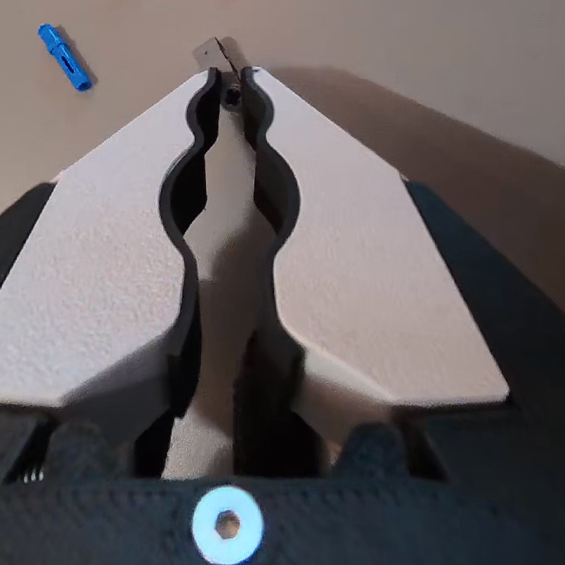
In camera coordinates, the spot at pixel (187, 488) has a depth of 6 centimeters.
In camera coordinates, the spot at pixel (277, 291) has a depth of 8 centimeters.
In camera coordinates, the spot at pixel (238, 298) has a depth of 16 centimeters.
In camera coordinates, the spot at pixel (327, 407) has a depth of 8 centimeters.
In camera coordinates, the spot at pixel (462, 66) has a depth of 14 centimeters.
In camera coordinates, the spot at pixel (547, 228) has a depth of 15 centimeters.
